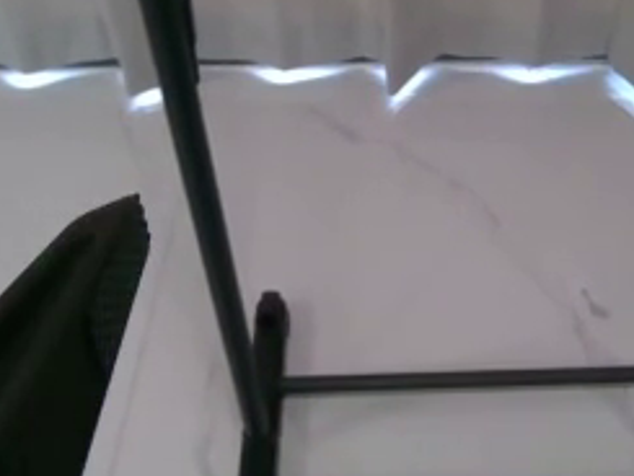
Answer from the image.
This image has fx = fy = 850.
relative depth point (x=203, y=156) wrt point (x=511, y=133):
-73.3 cm
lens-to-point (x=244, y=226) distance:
116.3 cm
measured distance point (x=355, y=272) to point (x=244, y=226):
17.5 cm
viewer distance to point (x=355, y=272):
109.4 cm
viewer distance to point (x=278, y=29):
136.7 cm
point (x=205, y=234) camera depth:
60.2 cm
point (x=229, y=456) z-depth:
91.0 cm
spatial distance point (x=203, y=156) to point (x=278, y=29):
86.0 cm
